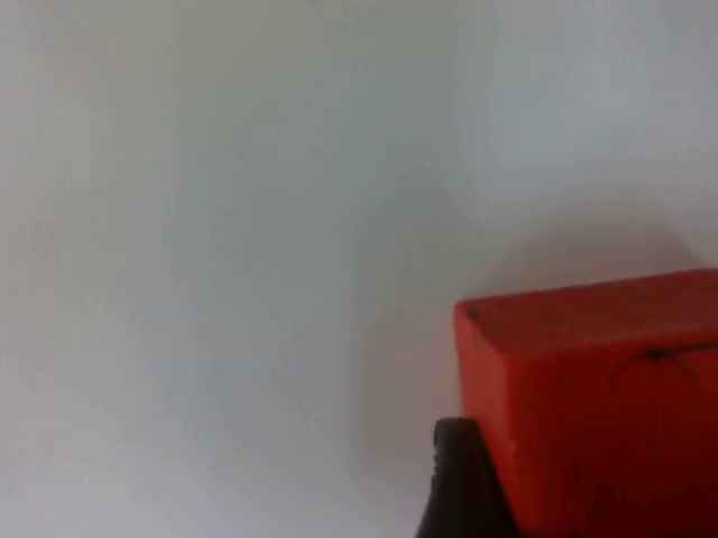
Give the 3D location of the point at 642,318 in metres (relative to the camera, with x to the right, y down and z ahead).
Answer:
(0.038, 0.005, 0.094)

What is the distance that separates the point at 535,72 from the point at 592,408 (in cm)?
6.8

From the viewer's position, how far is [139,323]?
0.430 ft

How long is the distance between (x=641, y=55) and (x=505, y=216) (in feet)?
0.12

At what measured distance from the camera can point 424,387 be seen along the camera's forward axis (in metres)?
0.13

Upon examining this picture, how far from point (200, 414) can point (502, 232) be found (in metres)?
0.07

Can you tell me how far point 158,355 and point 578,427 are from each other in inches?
3.16

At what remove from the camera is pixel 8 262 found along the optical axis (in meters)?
0.13

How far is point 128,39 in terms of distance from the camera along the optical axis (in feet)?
0.42

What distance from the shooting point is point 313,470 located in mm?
133

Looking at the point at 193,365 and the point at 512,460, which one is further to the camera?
the point at 193,365

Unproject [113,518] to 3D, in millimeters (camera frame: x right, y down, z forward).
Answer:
(-48, 46, 134)

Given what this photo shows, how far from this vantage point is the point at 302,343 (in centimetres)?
13.1

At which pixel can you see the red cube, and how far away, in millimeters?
(595, 404), 85 millimeters

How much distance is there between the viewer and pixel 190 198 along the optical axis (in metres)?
0.13

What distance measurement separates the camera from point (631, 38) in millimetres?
126

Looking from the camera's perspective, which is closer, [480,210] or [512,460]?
[512,460]
